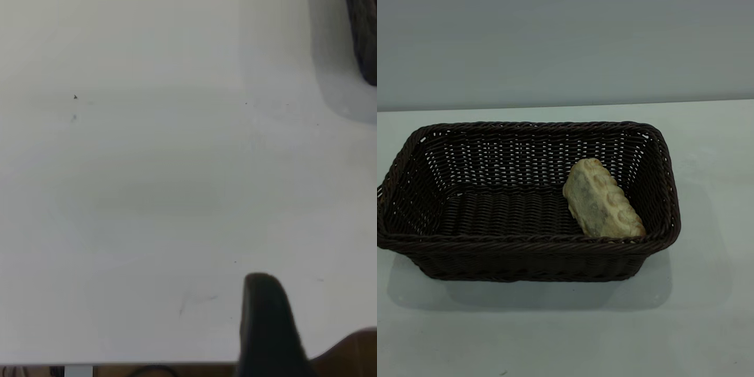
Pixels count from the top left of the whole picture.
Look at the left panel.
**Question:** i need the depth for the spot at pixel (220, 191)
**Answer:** 0.463 m, roughly.

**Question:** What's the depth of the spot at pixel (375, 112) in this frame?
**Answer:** It's roughly 0.502 m from the lens.

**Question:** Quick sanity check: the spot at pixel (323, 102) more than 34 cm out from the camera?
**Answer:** Yep.

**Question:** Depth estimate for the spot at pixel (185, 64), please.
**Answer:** About 0.511 m from the camera.

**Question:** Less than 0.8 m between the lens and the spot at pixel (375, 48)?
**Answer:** Yep.

